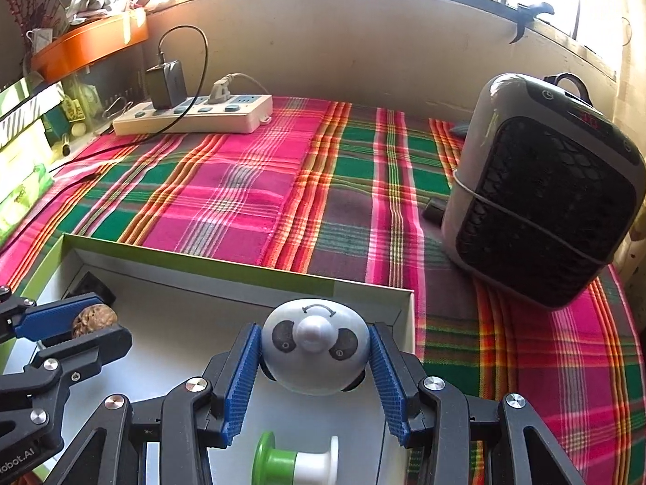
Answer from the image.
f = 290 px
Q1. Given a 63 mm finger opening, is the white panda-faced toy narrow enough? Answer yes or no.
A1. Yes.

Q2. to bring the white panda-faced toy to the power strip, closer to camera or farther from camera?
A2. Farther.

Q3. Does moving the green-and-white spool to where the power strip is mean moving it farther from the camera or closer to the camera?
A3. Farther.

